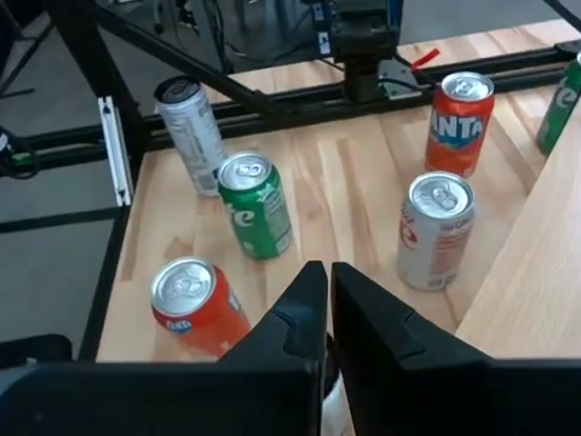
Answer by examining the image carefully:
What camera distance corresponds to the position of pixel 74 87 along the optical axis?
2.577 meters

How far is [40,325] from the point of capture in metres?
1.453

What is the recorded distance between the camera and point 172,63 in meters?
0.530

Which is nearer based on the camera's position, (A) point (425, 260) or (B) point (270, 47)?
(A) point (425, 260)

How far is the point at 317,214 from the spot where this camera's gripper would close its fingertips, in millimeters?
393

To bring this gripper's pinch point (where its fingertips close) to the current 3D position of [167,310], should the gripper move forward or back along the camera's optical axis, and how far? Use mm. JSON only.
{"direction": "forward", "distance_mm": 198}

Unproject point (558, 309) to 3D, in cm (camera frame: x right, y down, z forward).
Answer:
(16.5, 5.6, 23.8)

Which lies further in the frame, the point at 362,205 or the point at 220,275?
the point at 362,205

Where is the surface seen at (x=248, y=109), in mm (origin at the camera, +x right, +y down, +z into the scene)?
(-63, -163, 593)

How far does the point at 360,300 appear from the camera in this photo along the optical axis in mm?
80

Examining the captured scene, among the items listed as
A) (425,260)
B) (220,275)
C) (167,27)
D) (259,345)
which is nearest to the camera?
(259,345)

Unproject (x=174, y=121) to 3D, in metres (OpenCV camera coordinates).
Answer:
(-0.131, -0.109, 0.448)

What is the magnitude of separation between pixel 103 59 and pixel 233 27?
2132mm

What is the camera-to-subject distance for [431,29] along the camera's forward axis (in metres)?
2.386

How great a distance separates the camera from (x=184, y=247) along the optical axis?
49.9 cm

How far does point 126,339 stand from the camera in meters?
0.430

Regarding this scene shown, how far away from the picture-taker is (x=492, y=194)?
480 millimetres

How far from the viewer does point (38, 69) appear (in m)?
2.839

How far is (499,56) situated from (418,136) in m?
0.222

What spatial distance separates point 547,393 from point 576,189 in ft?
1.058

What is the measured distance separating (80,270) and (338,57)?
1.450 meters

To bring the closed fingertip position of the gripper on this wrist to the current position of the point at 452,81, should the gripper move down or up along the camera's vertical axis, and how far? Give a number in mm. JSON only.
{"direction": "up", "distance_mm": 170}

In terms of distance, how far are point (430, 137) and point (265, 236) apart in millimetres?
237

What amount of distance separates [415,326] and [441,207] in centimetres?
28.2

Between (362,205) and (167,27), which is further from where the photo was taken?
(167,27)

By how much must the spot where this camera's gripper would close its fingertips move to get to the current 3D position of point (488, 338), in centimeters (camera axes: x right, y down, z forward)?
(10.6, 5.5, 12.5)

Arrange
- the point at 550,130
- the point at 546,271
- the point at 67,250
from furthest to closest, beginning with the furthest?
the point at 67,250 > the point at 550,130 > the point at 546,271
